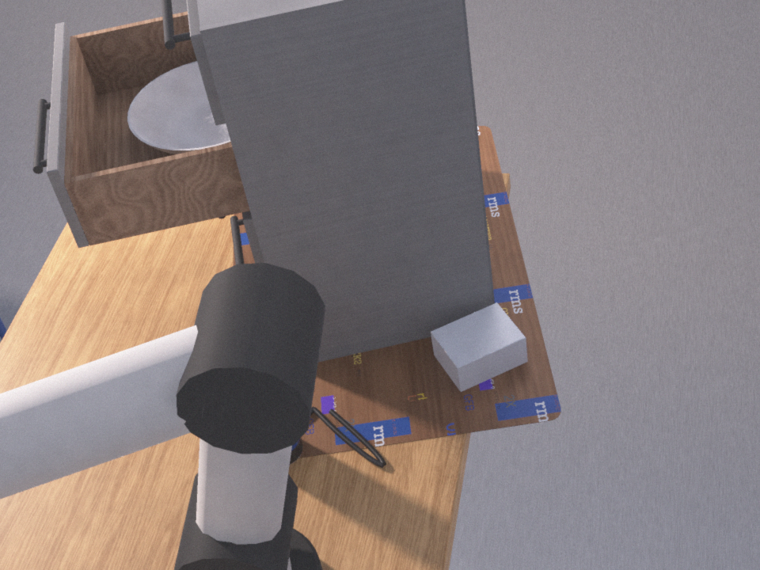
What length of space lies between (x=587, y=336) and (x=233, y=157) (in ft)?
4.893

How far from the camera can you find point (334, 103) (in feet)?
3.910

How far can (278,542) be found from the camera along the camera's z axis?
1.101 m

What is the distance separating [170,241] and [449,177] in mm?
523

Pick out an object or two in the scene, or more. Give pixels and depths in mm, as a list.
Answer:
- box [479, 347]: 1361 mm

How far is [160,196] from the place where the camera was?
124.9 centimetres

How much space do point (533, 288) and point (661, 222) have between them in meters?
0.371

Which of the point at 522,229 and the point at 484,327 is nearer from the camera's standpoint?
the point at 484,327

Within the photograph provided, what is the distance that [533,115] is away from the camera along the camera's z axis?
3.182 m

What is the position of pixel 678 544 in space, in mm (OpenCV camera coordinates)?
(551, 480, 2168)

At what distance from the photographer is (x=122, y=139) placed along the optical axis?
1409 millimetres

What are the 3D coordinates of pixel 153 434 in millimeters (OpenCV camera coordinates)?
(-179, 118, 929)

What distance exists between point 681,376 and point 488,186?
3.290ft

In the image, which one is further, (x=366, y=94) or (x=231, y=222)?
(x=231, y=222)

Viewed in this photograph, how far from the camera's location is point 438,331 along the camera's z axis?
138.9 cm

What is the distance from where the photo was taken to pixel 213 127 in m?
1.394

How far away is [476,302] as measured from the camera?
4.648 feet

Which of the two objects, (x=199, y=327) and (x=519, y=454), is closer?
(x=199, y=327)
